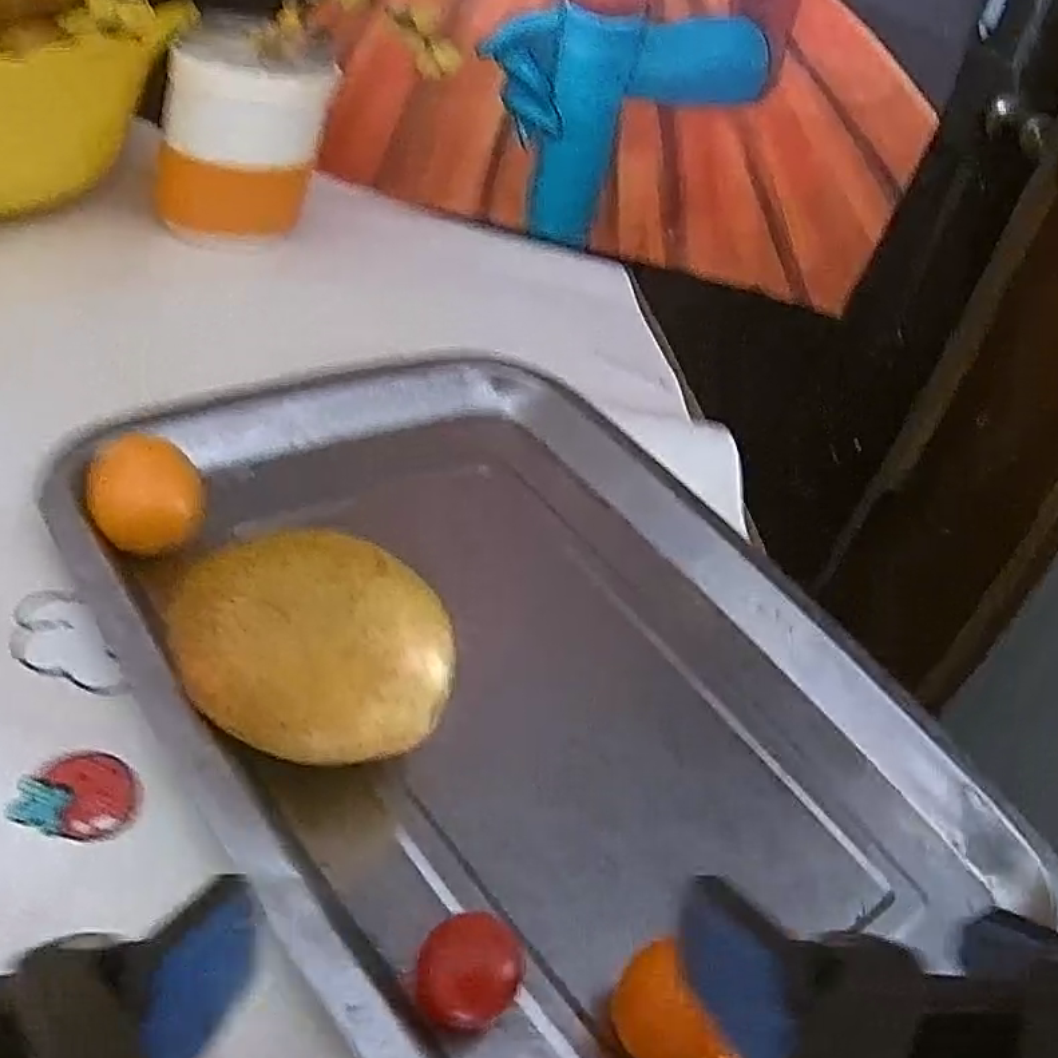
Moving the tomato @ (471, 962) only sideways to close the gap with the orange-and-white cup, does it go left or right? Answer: left
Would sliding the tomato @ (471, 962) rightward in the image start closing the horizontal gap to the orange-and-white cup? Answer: no
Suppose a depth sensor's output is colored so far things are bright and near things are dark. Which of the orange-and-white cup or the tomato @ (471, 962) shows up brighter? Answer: the orange-and-white cup
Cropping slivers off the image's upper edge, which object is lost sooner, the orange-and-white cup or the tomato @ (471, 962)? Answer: the orange-and-white cup
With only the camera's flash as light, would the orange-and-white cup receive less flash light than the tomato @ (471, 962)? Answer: yes
